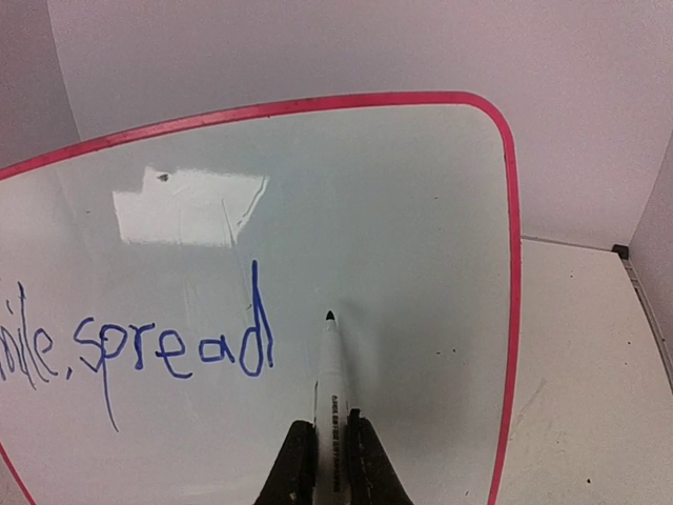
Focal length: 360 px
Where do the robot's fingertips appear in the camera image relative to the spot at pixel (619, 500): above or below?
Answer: Above
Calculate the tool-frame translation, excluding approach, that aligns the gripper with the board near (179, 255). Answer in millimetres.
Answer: left: 68, then up: 20
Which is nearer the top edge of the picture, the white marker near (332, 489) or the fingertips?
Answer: The fingertips
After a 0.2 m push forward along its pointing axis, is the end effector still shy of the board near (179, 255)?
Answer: No
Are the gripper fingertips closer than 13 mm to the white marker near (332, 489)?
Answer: No
